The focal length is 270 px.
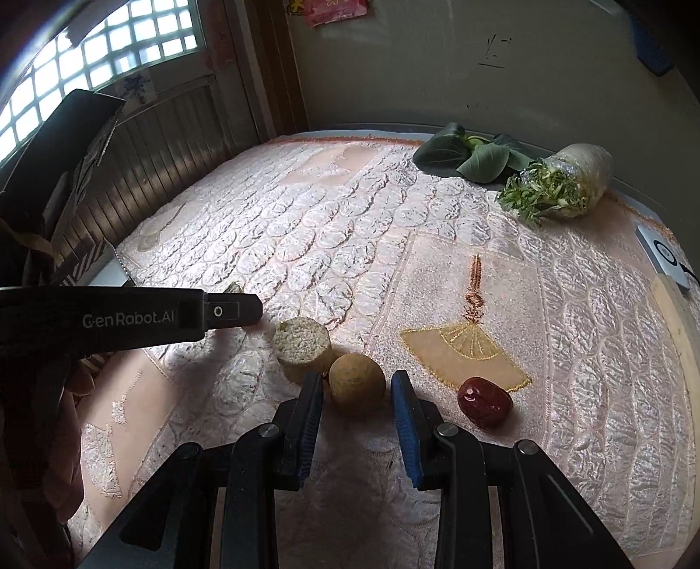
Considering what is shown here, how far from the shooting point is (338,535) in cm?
8.5

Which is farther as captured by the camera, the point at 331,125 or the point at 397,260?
the point at 331,125

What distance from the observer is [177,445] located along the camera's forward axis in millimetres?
116

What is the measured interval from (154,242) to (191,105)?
0.342 m

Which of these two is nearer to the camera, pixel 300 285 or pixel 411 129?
pixel 300 285

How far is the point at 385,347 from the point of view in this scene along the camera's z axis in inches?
5.67

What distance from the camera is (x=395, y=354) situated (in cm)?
14.0

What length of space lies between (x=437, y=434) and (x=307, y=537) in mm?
76

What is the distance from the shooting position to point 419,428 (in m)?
0.078

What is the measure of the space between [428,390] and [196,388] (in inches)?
5.24

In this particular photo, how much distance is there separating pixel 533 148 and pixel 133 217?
79.1 cm

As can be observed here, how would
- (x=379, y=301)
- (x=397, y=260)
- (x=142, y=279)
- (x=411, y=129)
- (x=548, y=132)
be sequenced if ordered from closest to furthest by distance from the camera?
(x=379, y=301) → (x=397, y=260) → (x=142, y=279) → (x=548, y=132) → (x=411, y=129)

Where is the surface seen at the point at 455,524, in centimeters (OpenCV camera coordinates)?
(2.2, 4.6, 4.1)

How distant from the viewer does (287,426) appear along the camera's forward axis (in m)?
0.081

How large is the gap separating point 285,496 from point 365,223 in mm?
205

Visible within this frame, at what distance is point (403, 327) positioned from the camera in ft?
0.495

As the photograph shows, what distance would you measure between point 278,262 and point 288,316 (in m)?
0.060

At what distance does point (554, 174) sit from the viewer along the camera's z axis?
167 mm

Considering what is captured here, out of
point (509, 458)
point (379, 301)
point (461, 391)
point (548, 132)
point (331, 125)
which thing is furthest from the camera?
point (331, 125)

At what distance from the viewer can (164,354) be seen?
15.8 cm

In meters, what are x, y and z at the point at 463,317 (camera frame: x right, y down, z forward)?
(0.066, 0.004, 0.149)

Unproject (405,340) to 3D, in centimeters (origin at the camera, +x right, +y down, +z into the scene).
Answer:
(3.0, 1.6, 14.5)

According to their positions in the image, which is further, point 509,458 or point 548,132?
point 548,132
